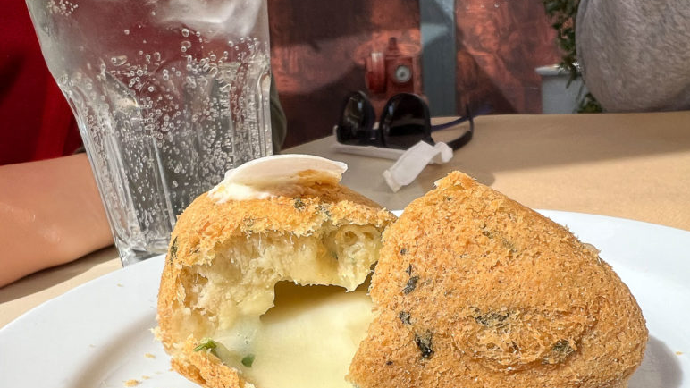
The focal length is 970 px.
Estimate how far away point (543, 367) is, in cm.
47.9
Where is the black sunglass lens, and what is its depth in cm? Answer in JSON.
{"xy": [405, 122], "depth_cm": 90.7}
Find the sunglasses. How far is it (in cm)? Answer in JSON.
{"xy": [393, 122], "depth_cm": 90.6}
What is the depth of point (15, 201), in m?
0.658
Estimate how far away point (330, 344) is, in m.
0.514
